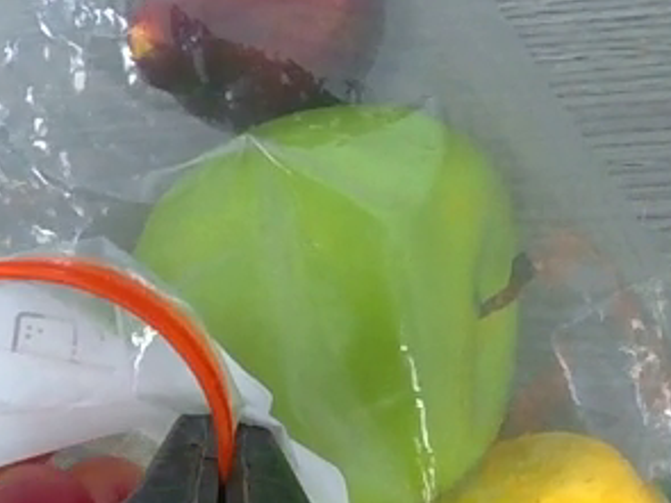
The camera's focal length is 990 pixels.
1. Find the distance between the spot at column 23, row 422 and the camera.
Roughly 13.1 cm from the viewpoint.
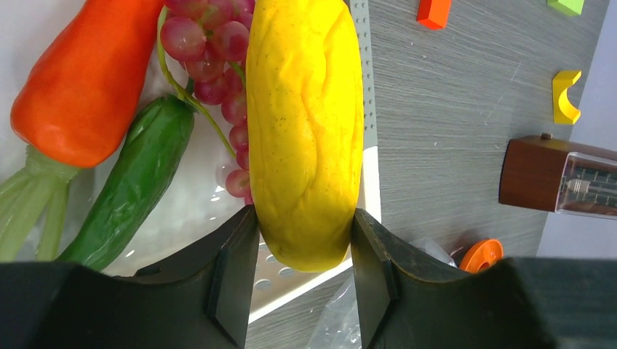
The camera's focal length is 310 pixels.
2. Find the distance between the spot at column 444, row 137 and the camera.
Roughly 34.1 cm from the viewpoint.
